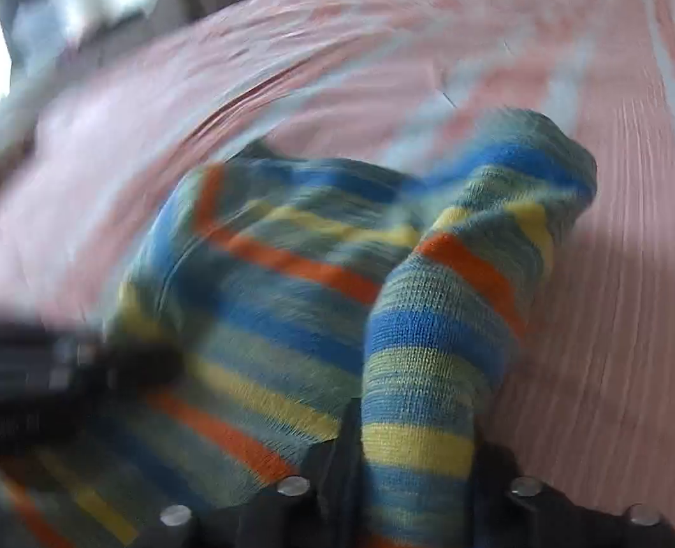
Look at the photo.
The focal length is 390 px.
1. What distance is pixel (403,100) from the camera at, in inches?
10.2 in
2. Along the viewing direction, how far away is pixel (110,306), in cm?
17.8 cm
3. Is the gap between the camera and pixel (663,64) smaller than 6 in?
no
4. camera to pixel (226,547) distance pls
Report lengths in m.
0.063 m
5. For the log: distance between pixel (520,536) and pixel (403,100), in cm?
26.9 cm
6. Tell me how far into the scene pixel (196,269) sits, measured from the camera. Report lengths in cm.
15.7 cm
